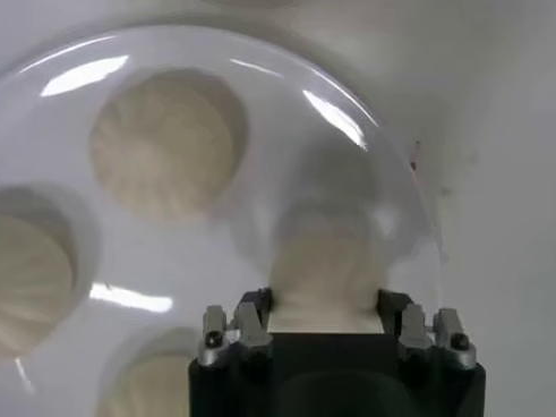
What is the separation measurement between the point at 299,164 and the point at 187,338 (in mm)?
134

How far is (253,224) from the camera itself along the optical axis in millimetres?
246

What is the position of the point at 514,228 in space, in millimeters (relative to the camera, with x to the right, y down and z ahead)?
(181, 15, 269)

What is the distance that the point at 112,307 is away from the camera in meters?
0.24

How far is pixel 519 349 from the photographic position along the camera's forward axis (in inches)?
10.66

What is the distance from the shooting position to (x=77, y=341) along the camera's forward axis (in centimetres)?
23.6

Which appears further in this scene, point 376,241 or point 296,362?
point 376,241

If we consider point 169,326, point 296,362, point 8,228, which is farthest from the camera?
point 169,326

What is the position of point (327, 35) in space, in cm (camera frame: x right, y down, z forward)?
(3.5, -11.9, 25.3)

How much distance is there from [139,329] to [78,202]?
0.286 ft

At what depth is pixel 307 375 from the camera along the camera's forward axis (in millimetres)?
133

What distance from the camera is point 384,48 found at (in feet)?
0.84

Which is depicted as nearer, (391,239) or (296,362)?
(296,362)

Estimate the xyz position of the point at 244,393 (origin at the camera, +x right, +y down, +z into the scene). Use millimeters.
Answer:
(-12, 64, 129)

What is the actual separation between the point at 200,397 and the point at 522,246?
259 millimetres

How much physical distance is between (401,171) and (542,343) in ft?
0.60

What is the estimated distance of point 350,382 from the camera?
0.13m

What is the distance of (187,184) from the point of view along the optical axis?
225mm

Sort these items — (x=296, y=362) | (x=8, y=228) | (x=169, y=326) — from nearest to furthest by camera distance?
(x=296, y=362) < (x=8, y=228) < (x=169, y=326)

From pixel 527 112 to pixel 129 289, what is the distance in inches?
12.24

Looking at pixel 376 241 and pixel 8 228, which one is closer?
pixel 8 228

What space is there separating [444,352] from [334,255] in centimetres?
9.4

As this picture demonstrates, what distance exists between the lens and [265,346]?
0.15m
